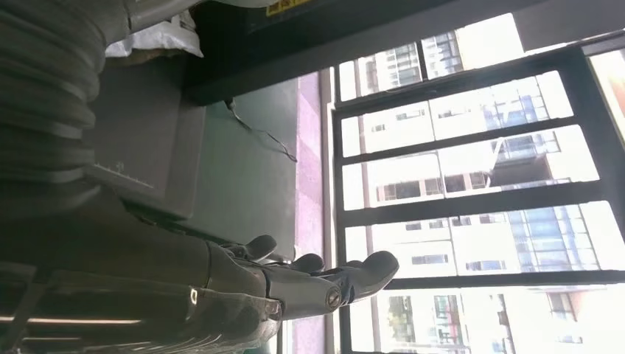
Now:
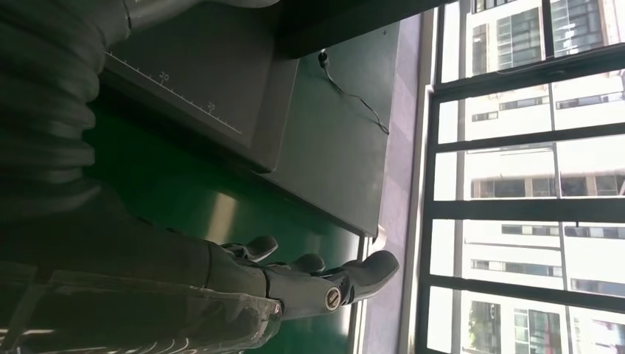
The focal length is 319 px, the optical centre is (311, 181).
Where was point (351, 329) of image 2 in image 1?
[280, 352]
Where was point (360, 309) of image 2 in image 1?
[286, 330]
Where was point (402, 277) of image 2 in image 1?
hidden
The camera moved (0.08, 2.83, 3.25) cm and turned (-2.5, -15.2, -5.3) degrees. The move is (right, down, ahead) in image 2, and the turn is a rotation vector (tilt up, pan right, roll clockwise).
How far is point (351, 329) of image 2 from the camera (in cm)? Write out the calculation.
In image 1: (280, 352)
Lens distortion: small
With the camera's turn undone = (280, 352) rotated by (2.5, 15.2, 5.3) degrees = (350, 335)
Shift in y = 335 - 329 = 6 px, too small to triangulate
Depth ≈ 63.8 cm
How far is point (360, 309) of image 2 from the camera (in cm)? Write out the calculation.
In image 1: (286, 330)
Lens distortion: small
With the camera's turn undone = (286, 330) rotated by (2.5, 15.2, 5.3) degrees = (358, 316)
Shift in y = 316 - 309 = 7 px, too small to triangulate
Depth ≈ 65.9 cm
